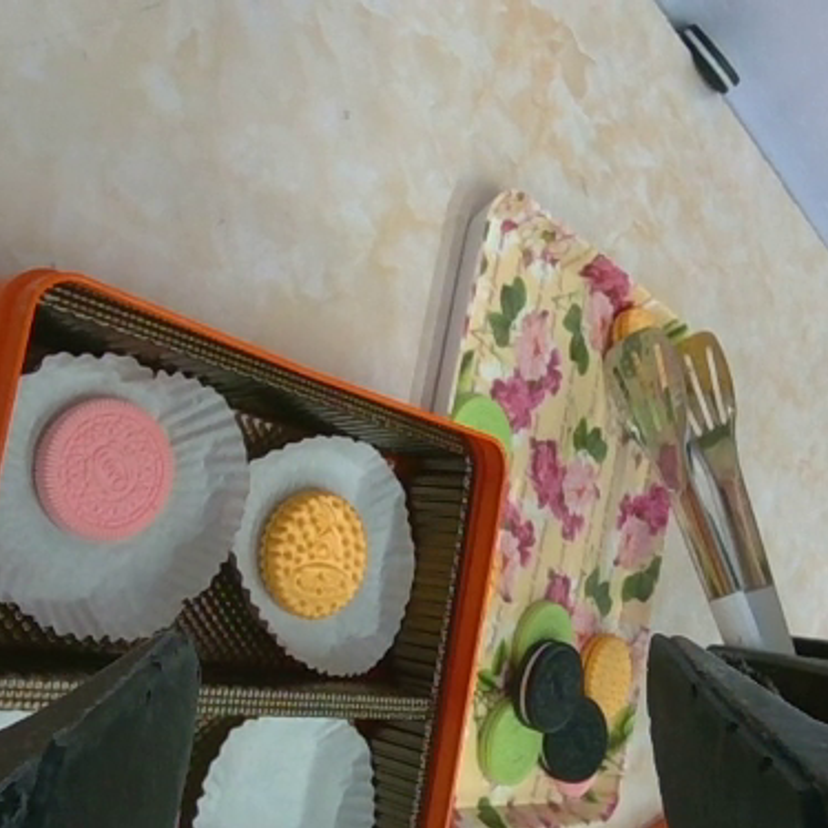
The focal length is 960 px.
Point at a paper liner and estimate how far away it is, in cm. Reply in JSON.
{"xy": [100, 587], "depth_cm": 30.1}
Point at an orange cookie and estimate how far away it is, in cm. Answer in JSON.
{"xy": [315, 547], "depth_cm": 35.8}
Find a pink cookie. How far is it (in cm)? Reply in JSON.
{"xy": [107, 454], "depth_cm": 29.4}
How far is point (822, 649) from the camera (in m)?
0.487
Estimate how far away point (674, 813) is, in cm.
13.1
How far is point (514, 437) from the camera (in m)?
0.465
